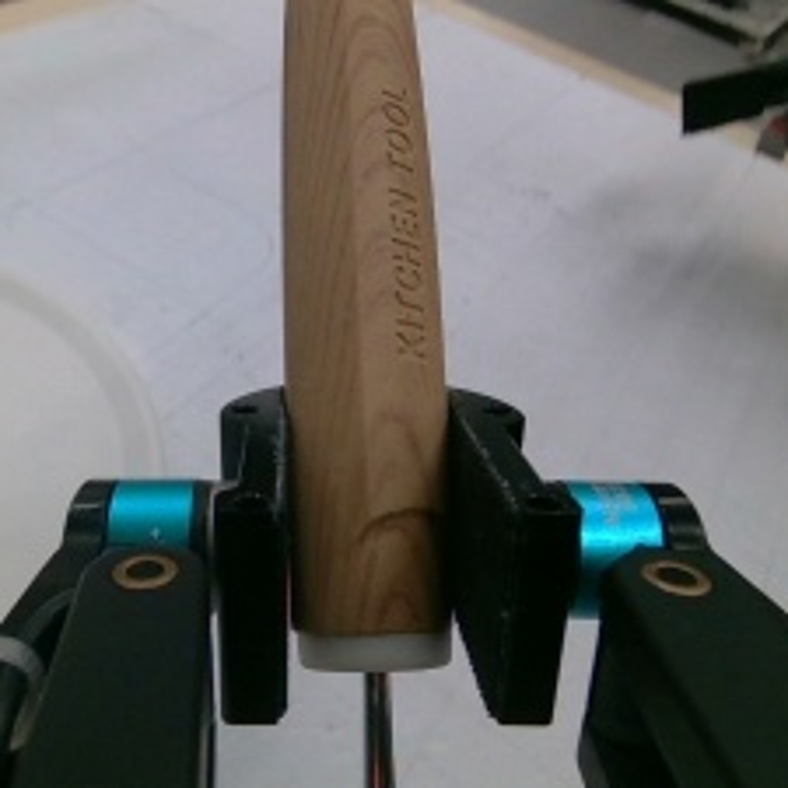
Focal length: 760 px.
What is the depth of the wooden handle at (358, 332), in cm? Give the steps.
Real size: about 1.8 cm
Edge pixels: (289, 335), (440, 330)
Size in the image = sqrt((440 - 289)^2 + (335 - 330)^2) = 151 px
Distance from the camera = focal length * real size / size in the image = 760 * 1.8 / 151 = 9.1 cm
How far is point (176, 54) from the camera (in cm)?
44.8
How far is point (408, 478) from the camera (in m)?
0.083
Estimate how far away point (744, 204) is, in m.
0.463
